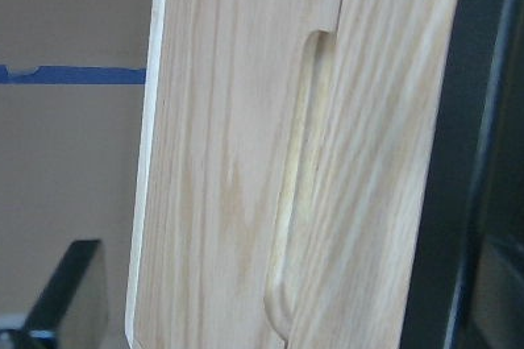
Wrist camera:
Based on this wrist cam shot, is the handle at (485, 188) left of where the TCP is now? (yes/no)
No

